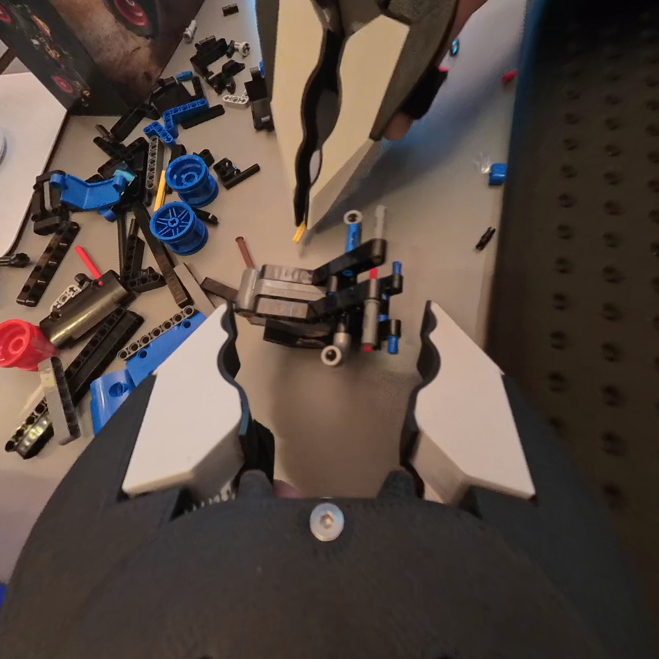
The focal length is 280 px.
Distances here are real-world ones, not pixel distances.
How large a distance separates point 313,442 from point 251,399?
45mm

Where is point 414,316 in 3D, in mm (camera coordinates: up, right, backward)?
(8, 52, -170)

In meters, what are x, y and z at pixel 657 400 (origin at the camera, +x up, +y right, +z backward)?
(-0.032, 0.151, -0.127)

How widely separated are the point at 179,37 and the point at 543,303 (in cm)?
39.6

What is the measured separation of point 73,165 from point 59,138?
4.2cm

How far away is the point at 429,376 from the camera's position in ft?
0.315

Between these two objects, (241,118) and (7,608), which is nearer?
(7,608)

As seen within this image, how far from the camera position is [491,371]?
0.288 feet

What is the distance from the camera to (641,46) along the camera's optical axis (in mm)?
187

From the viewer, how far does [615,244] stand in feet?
0.492

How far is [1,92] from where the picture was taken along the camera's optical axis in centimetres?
27.1

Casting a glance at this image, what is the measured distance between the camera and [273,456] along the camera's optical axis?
15.3 cm

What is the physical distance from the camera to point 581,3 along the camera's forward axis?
20.5cm

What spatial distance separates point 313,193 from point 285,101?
0.045 m

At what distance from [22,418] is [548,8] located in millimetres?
464

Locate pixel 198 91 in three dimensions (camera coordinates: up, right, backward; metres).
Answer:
(0.205, -0.113, -0.238)

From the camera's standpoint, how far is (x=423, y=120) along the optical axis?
214 millimetres

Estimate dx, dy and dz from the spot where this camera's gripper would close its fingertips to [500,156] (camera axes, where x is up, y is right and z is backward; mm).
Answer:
(108, 122, -46)

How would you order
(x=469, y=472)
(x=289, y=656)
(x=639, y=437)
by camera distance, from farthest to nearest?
(x=639, y=437) > (x=469, y=472) > (x=289, y=656)

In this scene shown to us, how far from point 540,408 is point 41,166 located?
1.316ft

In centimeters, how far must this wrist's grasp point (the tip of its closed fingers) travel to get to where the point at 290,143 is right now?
9.0

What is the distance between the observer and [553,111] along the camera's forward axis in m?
0.180

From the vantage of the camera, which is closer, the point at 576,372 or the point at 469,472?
the point at 469,472

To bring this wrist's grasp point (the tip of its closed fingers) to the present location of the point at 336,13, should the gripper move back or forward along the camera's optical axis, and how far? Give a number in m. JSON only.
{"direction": "back", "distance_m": 0.025}

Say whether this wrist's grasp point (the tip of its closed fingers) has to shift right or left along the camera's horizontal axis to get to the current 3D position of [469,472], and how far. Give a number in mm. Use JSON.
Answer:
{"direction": "right", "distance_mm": 30}

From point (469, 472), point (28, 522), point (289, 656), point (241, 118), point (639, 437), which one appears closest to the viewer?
point (289, 656)

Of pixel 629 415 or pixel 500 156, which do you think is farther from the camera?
pixel 500 156
